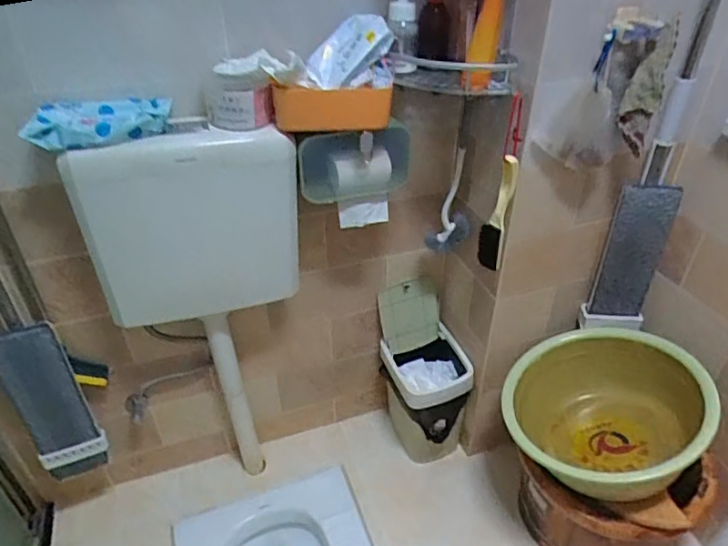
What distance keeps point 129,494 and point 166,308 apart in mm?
657

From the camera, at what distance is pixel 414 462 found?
1.47 meters

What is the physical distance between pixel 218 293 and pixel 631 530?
36.16 inches

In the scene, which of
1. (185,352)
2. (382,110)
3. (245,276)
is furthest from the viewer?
(185,352)

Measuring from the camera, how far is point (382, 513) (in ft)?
4.43

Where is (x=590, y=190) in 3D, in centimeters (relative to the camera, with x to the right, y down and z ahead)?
(44.2, -16.1, 103.0)

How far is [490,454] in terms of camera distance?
1.47 m

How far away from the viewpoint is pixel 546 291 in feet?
3.97

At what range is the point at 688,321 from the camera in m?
1.17

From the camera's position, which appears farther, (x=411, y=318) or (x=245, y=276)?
(x=411, y=318)

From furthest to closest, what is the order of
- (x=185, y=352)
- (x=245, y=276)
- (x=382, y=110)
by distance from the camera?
(x=185, y=352) > (x=245, y=276) > (x=382, y=110)

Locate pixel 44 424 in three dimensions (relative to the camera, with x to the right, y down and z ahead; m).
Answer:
(-0.660, 0.313, 1.101)

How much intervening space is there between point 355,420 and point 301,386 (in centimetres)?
22.5

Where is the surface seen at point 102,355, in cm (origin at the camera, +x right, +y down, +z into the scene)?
(-56.6, 17.8, 115.3)

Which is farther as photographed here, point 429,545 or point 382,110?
point 429,545

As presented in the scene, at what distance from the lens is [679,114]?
1008 millimetres

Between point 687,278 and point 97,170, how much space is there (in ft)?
3.85

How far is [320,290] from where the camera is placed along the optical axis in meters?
1.25

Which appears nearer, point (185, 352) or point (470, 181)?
point (470, 181)

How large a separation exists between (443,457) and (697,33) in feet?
3.77

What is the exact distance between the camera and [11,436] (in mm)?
1196

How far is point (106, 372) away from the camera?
3.919 ft

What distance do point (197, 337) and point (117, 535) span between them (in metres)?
0.56
